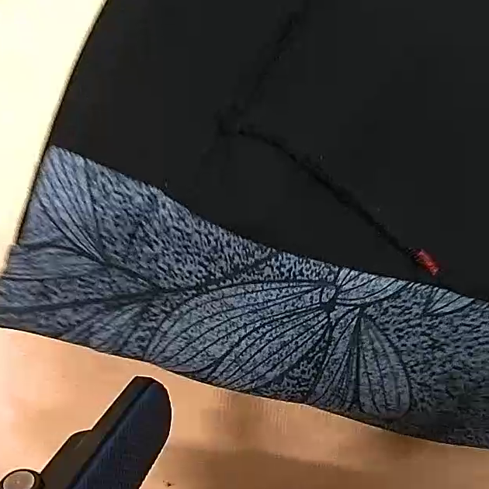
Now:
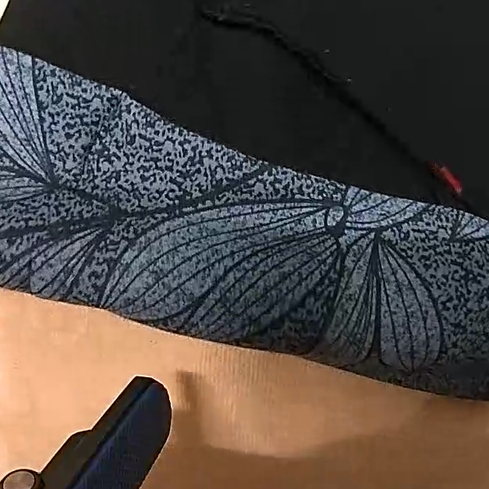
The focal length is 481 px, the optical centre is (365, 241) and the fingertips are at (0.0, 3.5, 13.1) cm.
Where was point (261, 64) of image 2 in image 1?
[274, 168]
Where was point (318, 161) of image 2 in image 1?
[320, 248]
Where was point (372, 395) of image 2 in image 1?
[363, 435]
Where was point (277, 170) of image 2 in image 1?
[282, 256]
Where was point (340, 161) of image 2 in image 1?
[337, 248]
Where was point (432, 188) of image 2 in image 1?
[414, 269]
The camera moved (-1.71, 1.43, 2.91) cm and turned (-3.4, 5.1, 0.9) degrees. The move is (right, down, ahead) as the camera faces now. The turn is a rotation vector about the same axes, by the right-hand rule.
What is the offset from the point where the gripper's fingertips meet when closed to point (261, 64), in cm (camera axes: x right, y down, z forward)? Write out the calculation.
In image 1: (274, 168)
Lens distortion: too large to triangulate
Estimated depth ~ 11.3 cm
Right of the camera ~ -2.6 cm
Down from the camera ~ -4.5 cm
From the fingertips = (right, down, depth) - fingertips = (-2.6, -4.5, 11.3) - (0.0, 3.5, 13.1) = (-2.6, -8.0, -1.8) cm
Is that point where the fingertips would close? no
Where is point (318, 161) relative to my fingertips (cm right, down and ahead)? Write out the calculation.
In image 1: (320, 248)
Lens distortion: small
Corrected for the turn = (320, 248) rotated by (3.4, -5.1, -0.9) degrees = (276, 220)
Parallax in y = 220 - 161 = 59 px
Pixels from centre = 220 - 241 = -21 px
Depth = (focal length * move down - pixels from centre * move ahead) / parallax = (481 * 1.43 - (-21) * 2.91) / 59 = (687.83 - (-61.11)) / 59 = 748.94 / 59 = 12.7 cm
Right of the camera = (x - centre x) * depth / focal length = (318 - 365) * 12.7 / 481 = -1.2 cm
Down from the camera = (y - centre y) * depth / focal length = (161 - 241) * 12.7 / 481 = -2.1 cm
From the fingertips = (right, down, depth) - fingertips = (-1.2, -2.1, 12.7) - (0.0, 3.5, 13.1) = (-1.2, -5.6, -0.4) cm
Is that point where the fingertips would close? no
